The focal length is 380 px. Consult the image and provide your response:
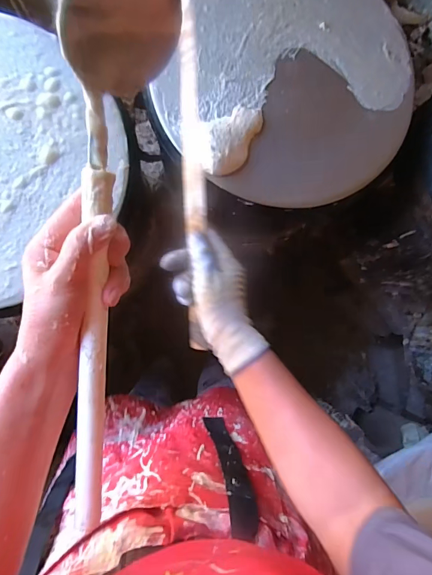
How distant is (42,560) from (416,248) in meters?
0.690

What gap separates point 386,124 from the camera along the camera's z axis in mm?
519

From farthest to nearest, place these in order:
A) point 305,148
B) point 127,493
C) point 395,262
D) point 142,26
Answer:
point 395,262, point 305,148, point 127,493, point 142,26

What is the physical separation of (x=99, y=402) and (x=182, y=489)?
17.7 cm

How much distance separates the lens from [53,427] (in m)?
0.298

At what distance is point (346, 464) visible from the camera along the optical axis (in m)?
0.330

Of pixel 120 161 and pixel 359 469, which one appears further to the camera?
pixel 120 161

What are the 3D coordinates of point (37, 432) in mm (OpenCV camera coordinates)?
(-128, 106, 285)

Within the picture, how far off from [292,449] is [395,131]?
44.9 cm

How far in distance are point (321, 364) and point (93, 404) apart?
3.837 ft

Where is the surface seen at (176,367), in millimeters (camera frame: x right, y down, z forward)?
(-128, 272, 1291)

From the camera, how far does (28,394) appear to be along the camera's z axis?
0.277 metres

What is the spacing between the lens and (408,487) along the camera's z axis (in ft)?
2.254

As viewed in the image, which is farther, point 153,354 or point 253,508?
point 153,354

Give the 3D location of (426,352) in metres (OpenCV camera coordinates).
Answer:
(0.540, 0.166, 0.925)

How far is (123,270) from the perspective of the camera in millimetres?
305

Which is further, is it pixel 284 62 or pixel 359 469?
pixel 284 62

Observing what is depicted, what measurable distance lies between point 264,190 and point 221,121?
0.338 ft

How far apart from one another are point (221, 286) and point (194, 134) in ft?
0.602

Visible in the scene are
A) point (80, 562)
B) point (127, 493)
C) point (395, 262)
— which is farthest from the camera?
point (395, 262)

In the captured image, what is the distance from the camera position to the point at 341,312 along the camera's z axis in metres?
1.275

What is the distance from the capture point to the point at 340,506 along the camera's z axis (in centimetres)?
32.3

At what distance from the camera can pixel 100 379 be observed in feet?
0.958
